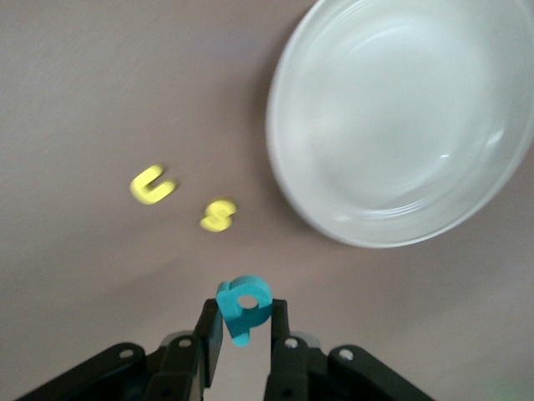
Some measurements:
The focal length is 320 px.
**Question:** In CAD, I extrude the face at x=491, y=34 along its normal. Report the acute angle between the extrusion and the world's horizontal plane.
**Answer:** 58 degrees

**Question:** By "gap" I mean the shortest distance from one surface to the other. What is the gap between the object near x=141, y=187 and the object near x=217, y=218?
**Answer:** 2.8 cm

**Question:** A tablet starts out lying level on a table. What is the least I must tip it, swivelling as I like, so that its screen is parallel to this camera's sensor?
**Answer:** 23 degrees

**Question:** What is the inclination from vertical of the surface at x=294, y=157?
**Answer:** 47 degrees

